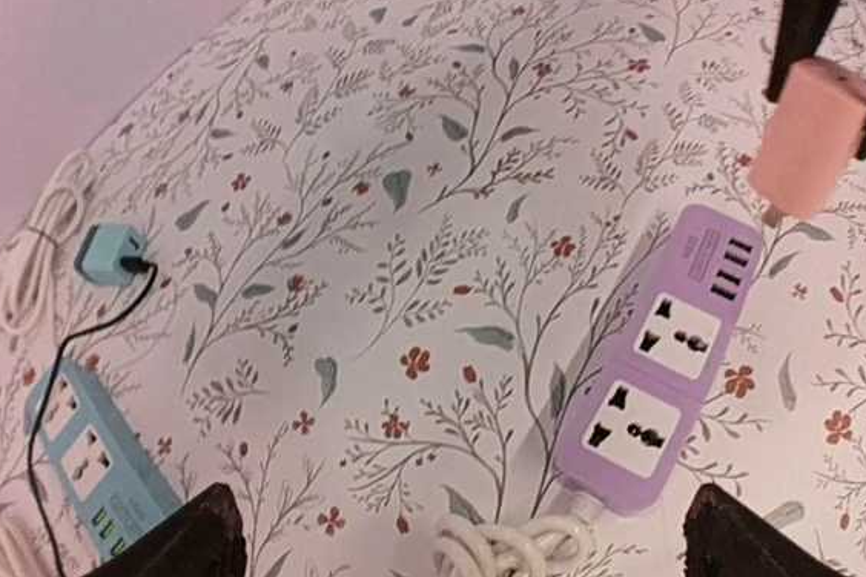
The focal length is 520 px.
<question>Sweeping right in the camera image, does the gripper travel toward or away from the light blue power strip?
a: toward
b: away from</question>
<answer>b</answer>
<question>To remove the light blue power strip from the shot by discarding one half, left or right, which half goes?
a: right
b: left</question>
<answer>b</answer>
